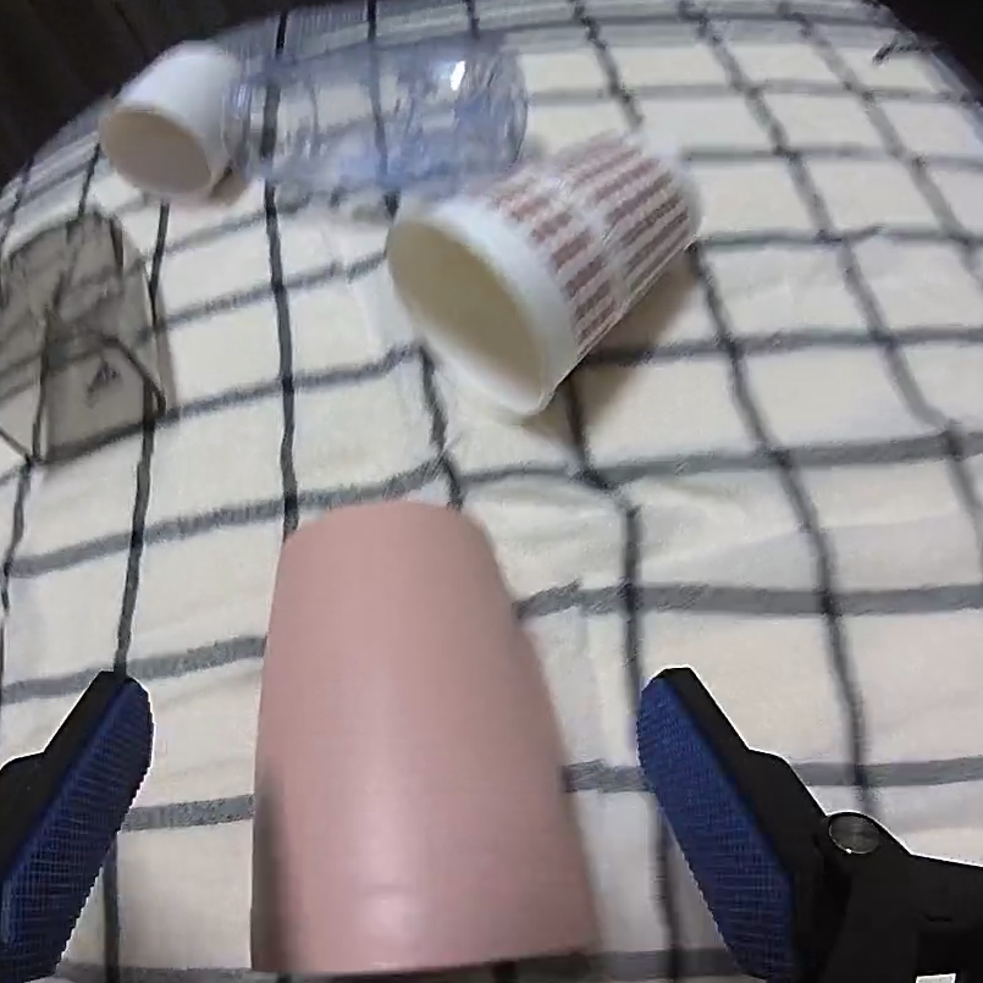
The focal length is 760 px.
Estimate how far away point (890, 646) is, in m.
0.178
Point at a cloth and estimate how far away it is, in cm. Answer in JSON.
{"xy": [873, 471], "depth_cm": 20.2}
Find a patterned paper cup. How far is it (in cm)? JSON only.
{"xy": [514, 272], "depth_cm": 19.6}
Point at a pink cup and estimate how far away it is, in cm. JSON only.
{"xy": [413, 807], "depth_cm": 13.8}
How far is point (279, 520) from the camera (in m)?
0.255
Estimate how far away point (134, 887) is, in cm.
20.2
